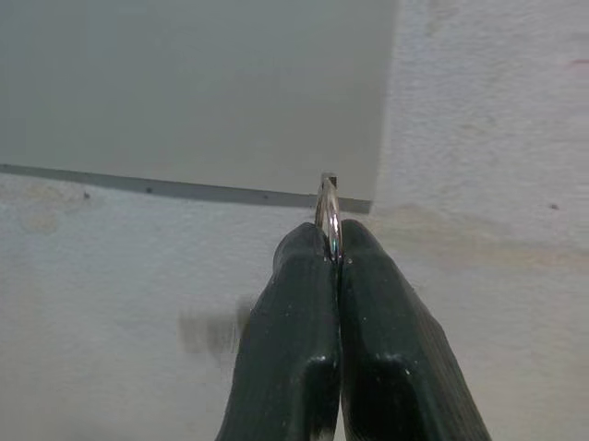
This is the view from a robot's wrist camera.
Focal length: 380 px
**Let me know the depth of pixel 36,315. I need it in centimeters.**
That's 29.4 cm.

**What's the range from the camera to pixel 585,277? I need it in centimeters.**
Depth: 19.6 cm.

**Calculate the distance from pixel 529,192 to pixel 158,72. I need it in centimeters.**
They're about 19.6 cm apart.

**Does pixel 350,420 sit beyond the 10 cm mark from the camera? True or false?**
false

